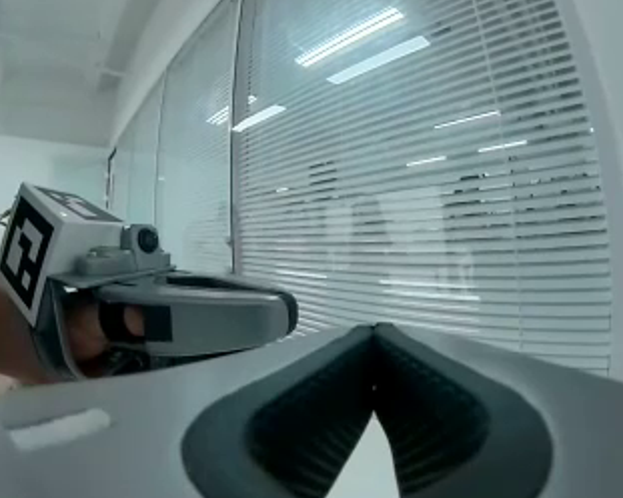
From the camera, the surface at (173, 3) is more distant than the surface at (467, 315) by 1.43 m.
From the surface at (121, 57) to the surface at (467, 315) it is 4.71 m.
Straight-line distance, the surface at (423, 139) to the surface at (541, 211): 0.27 m.
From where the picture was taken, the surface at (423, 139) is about 0.56 m away.
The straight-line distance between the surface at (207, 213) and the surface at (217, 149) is 0.28 m.
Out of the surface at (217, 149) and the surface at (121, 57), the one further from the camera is the surface at (121, 57).
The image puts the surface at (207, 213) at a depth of 1.33 m.
